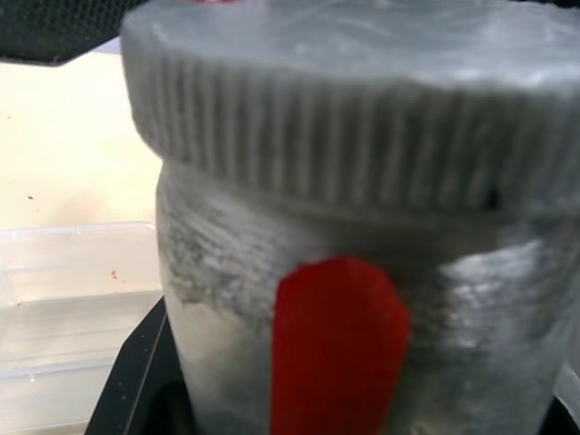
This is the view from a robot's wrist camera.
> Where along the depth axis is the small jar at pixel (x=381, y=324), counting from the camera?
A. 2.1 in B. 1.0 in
A
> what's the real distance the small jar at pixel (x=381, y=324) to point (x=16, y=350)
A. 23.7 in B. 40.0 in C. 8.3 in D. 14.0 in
C
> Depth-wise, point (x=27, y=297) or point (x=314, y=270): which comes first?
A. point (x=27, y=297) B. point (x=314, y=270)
B
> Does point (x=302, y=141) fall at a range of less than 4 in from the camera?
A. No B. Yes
B
